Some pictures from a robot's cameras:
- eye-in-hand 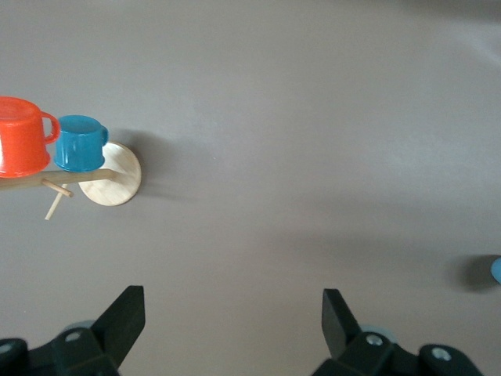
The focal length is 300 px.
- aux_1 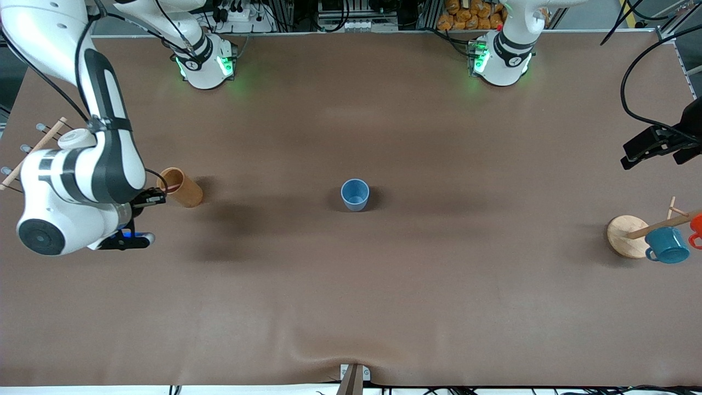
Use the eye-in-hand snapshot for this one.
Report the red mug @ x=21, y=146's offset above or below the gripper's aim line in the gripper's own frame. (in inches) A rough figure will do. up: 4 in
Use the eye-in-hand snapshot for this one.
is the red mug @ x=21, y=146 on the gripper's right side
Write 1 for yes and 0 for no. 0
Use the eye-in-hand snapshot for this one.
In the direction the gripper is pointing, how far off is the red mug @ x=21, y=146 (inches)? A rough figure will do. 7 in
